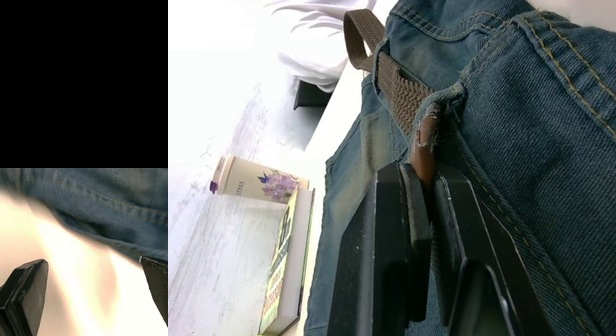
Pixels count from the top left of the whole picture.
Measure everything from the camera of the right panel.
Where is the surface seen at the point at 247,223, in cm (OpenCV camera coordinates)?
(-32.2, 12.3, 64.3)

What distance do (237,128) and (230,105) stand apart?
8.2 cm

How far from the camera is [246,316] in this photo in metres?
0.539

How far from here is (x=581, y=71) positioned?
88mm

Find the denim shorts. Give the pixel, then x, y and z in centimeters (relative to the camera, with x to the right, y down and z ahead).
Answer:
(544,104), at (4.9, -2.1, 9.3)

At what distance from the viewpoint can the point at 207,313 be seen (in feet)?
1.696

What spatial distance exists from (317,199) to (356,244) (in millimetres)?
504

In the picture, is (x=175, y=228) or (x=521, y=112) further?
(x=175, y=228)

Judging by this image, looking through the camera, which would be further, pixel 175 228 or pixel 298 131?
pixel 298 131

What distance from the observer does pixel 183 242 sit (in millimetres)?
569

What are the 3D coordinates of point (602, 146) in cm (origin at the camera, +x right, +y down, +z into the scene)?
(5.9, -0.6, 7.9)

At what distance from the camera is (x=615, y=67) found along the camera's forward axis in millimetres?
82

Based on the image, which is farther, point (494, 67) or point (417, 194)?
point (494, 67)

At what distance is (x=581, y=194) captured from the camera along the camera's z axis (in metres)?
0.080

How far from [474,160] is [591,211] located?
0.126 ft

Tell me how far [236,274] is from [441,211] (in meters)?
0.631

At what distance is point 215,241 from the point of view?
0.595 meters

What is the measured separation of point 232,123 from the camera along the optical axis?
0.784 meters
